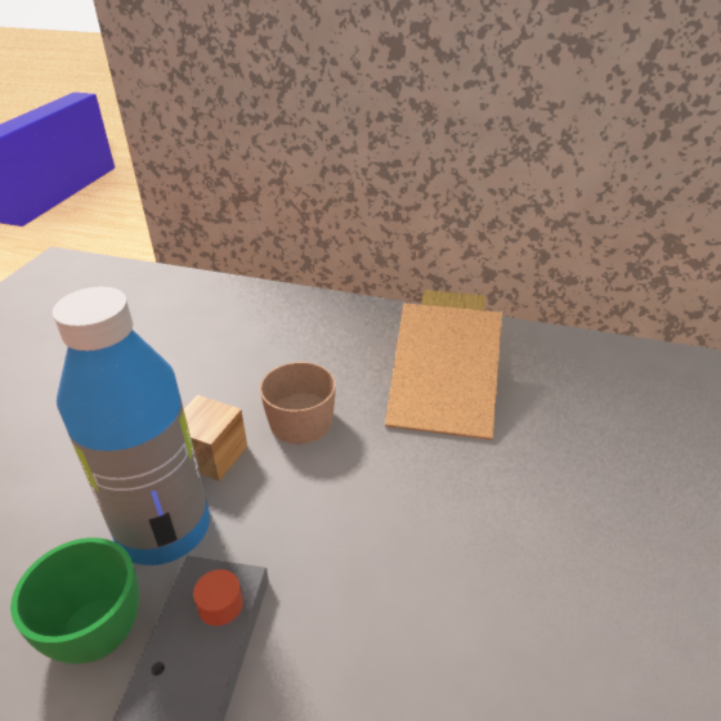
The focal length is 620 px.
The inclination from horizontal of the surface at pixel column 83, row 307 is 0°.
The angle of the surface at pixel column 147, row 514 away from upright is 0°.
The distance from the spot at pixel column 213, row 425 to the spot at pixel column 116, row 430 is 4 inches.
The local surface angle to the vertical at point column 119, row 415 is 25°.
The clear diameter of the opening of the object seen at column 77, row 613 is 2 inches.
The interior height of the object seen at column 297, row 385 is 1 inch.
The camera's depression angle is 39°.
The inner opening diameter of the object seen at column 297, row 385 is 2 inches.
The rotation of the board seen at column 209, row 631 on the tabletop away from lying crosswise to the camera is 80°.
